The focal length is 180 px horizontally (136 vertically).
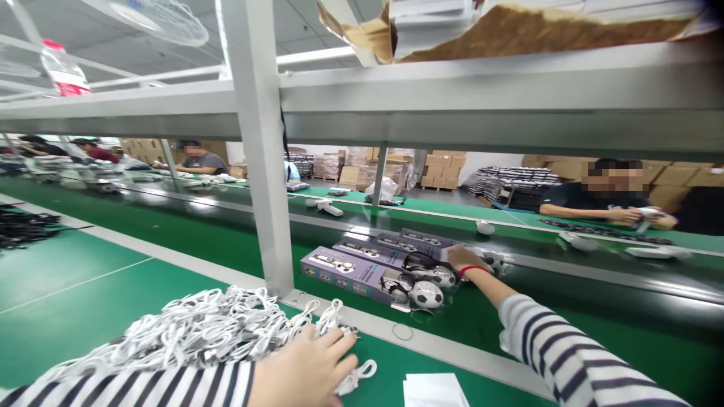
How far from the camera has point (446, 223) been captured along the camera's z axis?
3.096 feet

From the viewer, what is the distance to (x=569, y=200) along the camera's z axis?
4.048 ft

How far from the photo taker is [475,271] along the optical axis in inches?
13.98

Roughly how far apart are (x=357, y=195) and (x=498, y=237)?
2.935 feet

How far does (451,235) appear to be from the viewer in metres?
0.832

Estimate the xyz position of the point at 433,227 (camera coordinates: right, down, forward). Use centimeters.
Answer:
(36.8, 16.3, 91.1)

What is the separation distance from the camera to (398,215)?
1104mm

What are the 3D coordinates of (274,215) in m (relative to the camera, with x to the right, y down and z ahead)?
(-0.140, 0.025, 0.286)

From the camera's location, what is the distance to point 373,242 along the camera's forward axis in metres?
0.536

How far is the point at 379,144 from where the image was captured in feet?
3.152

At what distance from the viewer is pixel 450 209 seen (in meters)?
1.174

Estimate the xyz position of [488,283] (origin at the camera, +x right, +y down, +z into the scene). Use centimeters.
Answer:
(22.7, 18.9, 31.7)

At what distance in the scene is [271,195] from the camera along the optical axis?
0.272 metres
